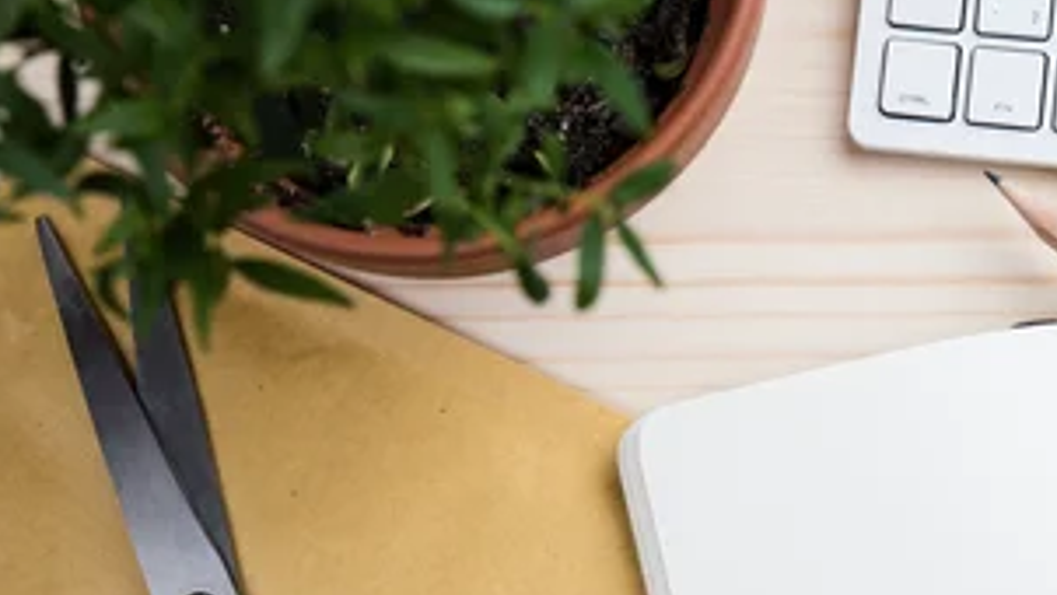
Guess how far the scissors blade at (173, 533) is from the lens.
Roughly 0.653 m
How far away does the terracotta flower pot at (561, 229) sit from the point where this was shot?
Roughly 0.619 m
